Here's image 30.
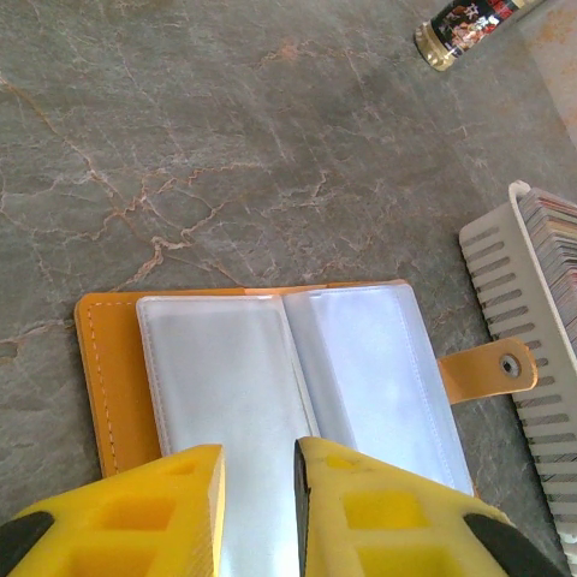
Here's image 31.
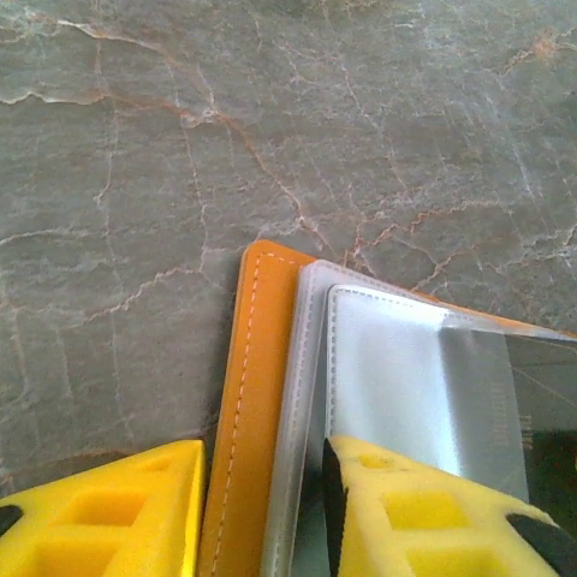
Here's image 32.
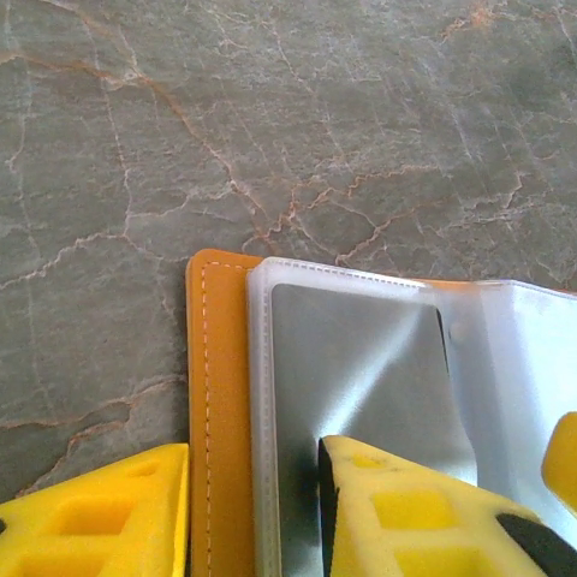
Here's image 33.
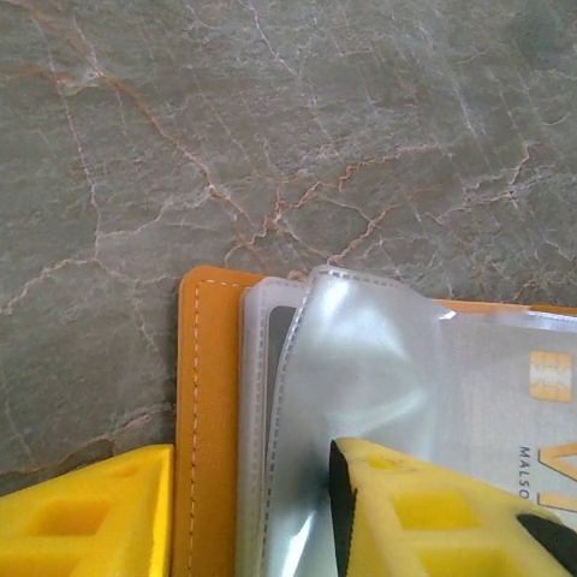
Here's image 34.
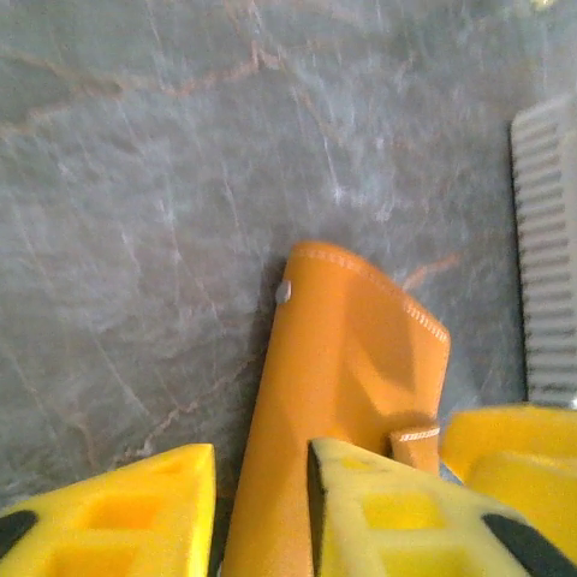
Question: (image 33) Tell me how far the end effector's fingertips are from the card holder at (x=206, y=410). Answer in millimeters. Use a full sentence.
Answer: The Euclidean distance from the gripper fingertips to the card holder at (x=206, y=410) is 15 millimetres.

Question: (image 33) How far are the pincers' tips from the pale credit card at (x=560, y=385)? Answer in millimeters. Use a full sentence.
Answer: The distance separating the pale credit card at (x=560, y=385) from the fingertips is 71 millimetres.

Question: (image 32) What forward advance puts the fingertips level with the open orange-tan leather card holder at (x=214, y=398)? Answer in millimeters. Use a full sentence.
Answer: The along-axis distance from the fingertips to the open orange-tan leather card holder at (x=214, y=398) works out to 9 millimetres.

